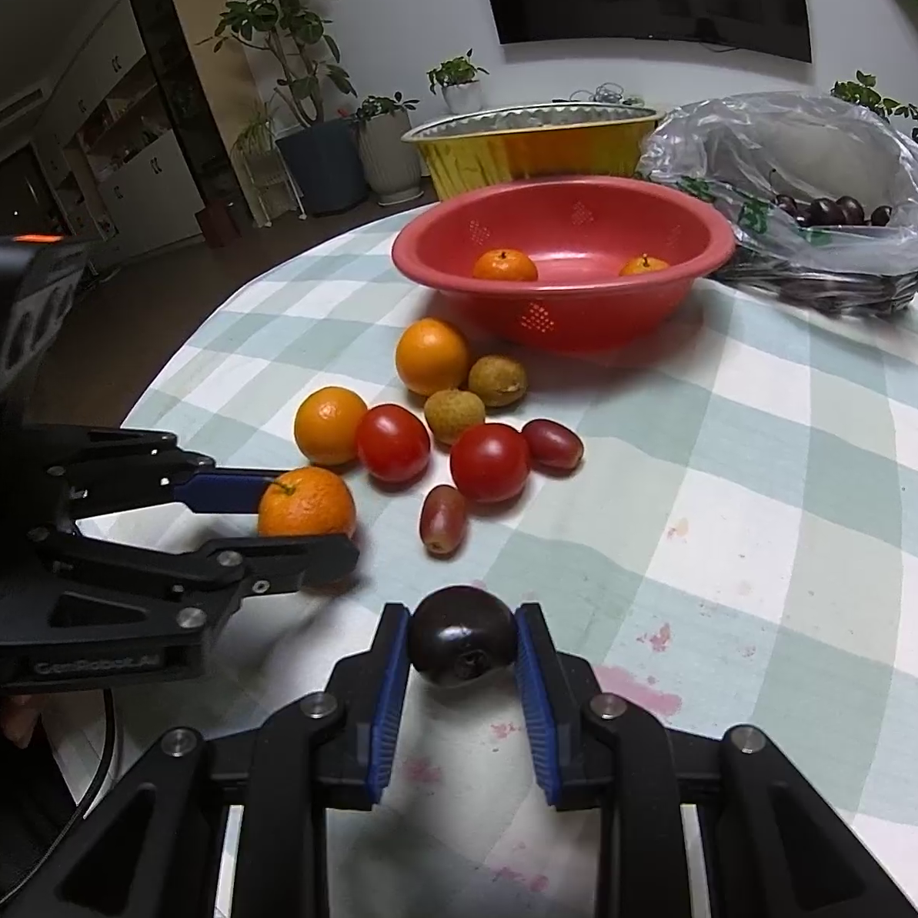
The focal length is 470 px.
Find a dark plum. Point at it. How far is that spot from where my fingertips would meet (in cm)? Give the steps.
Where the fingertips would meet: at (464, 628), depth ≈ 12.9 cm
Dark plum: at (462, 635), depth ≈ 10.9 cm
Forward = object depth − fingertip depth = 10.9 − 12.9 = -2.0 cm
Right of the fingertips ≈ -0.1 cm
Down from the fingertips ≈ -0.4 cm
Straight-line distance = √(forward² + right² + down²) = √((-2.0)² + (-0.1)² + (-0.4)²) = 2.0 cm
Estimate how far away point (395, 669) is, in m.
0.10
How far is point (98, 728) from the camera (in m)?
0.15
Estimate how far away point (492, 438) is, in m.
0.17
